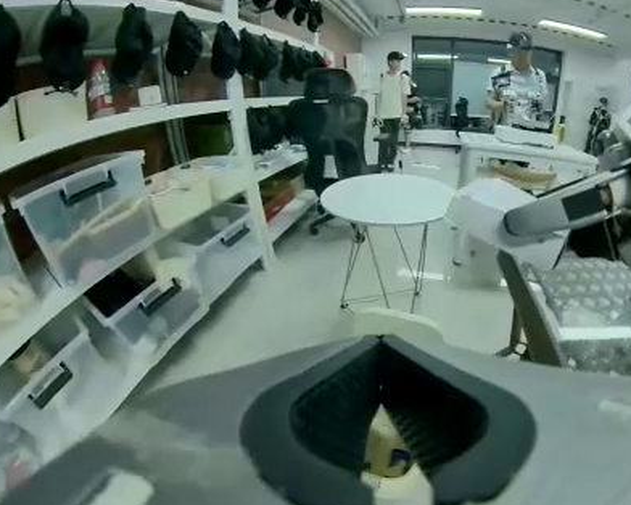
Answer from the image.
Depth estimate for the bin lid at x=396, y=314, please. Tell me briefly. Somewhere near 42 centimeters.
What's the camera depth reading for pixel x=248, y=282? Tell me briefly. About 153 centimeters.
